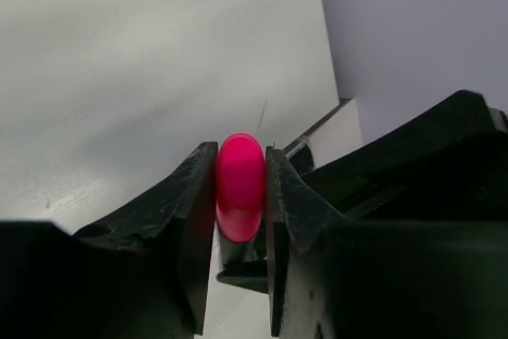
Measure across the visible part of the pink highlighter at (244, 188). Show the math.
Physical size ≈ 1.2 cm
Opposite edges: (217, 188), (265, 188)
Apparent size = 265 − 217 = 48 px
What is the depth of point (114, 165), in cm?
41.8
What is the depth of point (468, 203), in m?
0.165
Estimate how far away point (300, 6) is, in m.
0.686
